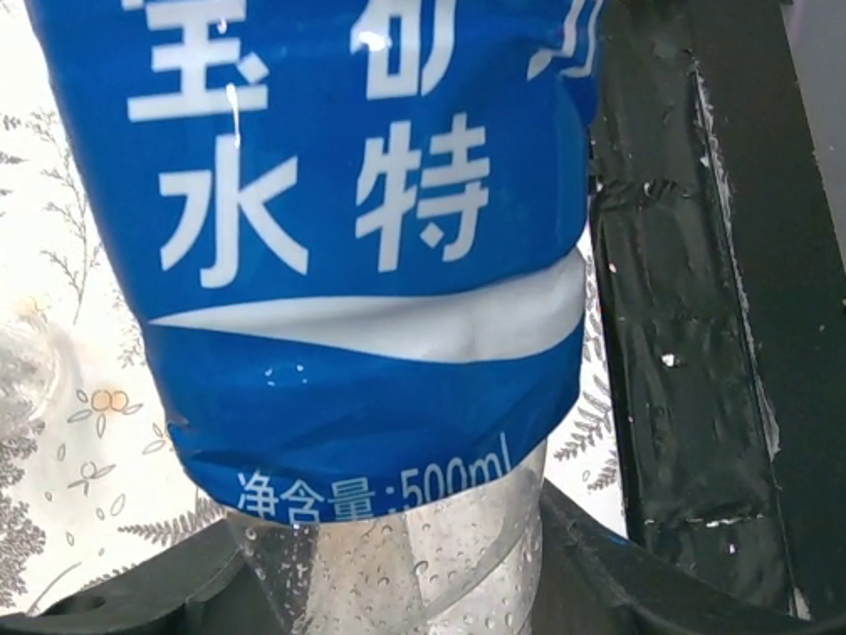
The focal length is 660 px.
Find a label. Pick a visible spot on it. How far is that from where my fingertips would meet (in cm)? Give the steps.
Where the fingertips would meet: pixel (415, 485), depth ≈ 14.9 cm
Label: pixel (336, 185), depth ≈ 5.7 cm
Ahead = object depth - fingertip depth = 5.7 - 14.9 = -9.2 cm
Right of the fingertips ≈ -0.6 cm
Down from the fingertips ≈ -3.7 cm
Straight-line distance = √(ahead² + right² + down²) = √((-9.2)² + (-0.6)² + (-3.7)²) = 9.9 cm
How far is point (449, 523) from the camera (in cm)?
7.4
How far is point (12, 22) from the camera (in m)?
0.344
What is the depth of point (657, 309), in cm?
31.8
